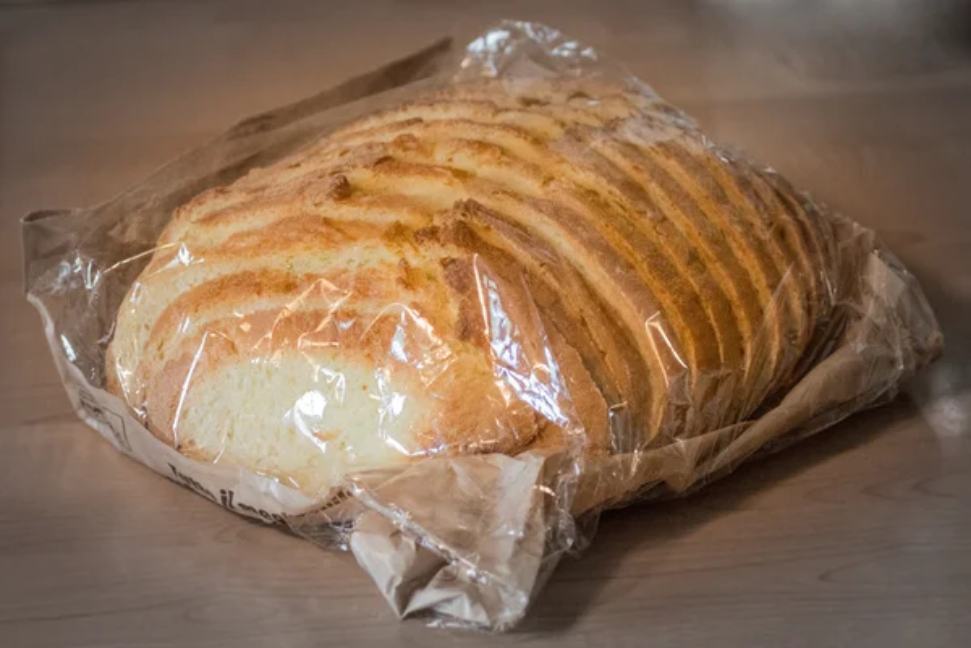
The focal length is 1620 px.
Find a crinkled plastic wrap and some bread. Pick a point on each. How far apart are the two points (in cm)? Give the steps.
Crinkled plastic wrap: pixel (411, 379), depth ≈ 56.2 cm
Bread: pixel (471, 289), depth ≈ 57.1 cm
Gap in the image plane ≈ 3.8 cm
Depth gap = 57.1 - 56.2 = 0.9 cm
Distance = sqrt(gap in the image plane^2 + depth gap^2) = sqrt(3.8^2 + 0.9^2) = 3.9 cm
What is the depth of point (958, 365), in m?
0.675
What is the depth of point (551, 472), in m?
0.553
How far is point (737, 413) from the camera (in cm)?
60.6
